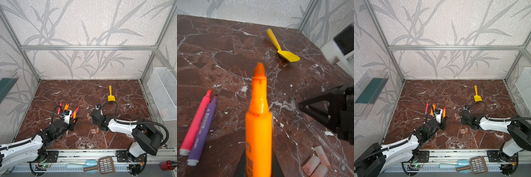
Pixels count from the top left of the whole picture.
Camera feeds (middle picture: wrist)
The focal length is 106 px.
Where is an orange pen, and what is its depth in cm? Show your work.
Position in the image: (258, 124)
Edges: (245, 125), (271, 125)
Size in the image = 271 − 245 = 26 px
Real size ≈ 1.4 cm
Depth = focal length × real size ÷ size in the image = 106 × 1.4 ÷ 26 = 5.7 cm
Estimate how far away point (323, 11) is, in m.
0.635
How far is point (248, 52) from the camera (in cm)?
37.6
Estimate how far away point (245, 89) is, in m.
0.273
